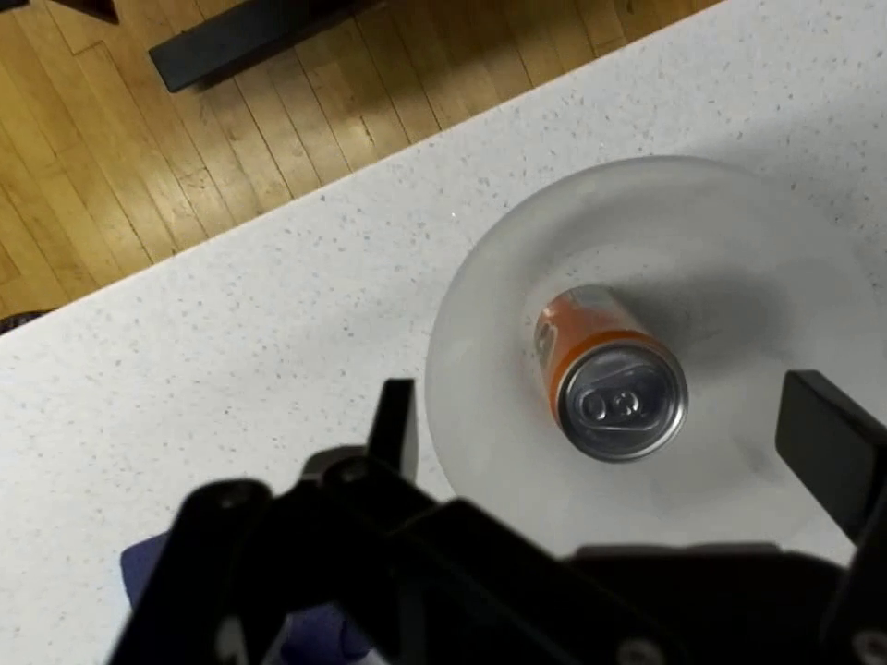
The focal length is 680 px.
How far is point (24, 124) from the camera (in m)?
1.149
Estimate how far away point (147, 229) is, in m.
1.189
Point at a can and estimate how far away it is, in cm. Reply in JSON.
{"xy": [615, 384], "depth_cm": 25.3}
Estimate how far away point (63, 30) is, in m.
1.114
